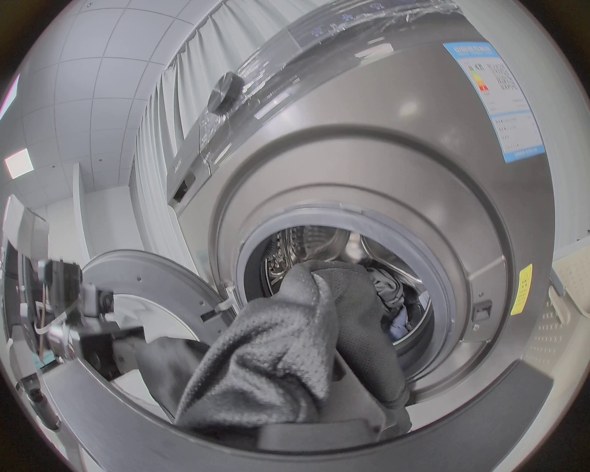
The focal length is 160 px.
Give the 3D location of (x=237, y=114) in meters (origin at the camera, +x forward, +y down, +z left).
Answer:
(0.161, -0.149, 0.071)

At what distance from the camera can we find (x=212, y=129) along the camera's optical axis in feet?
0.629

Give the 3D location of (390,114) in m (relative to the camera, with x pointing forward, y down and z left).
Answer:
(0.097, -0.098, -0.077)

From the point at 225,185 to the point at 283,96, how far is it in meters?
0.141

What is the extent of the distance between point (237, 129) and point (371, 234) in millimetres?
197

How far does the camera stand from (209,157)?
21.1cm

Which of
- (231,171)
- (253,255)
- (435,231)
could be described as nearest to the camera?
(435,231)

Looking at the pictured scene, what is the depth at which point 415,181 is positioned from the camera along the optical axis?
10.8 centimetres

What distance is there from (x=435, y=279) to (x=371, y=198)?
0.099 m

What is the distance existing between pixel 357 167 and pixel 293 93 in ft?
0.328

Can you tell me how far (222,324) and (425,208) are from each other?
1.184 ft

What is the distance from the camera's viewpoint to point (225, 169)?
20.5 cm

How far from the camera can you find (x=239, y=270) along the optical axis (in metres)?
0.260

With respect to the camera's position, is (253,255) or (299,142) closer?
(299,142)

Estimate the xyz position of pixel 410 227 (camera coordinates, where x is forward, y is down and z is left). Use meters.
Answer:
(0.122, -0.007, -0.102)

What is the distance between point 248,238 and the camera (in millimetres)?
230

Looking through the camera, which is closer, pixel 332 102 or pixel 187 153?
pixel 332 102

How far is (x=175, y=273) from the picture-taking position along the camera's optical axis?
0.837 feet

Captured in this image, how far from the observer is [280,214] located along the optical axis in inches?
7.33

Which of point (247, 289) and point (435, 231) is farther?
point (247, 289)

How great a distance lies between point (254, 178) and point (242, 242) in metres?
0.101

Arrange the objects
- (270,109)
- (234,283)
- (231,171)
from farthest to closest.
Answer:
(234,283)
(231,171)
(270,109)

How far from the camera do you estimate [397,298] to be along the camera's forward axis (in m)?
0.302
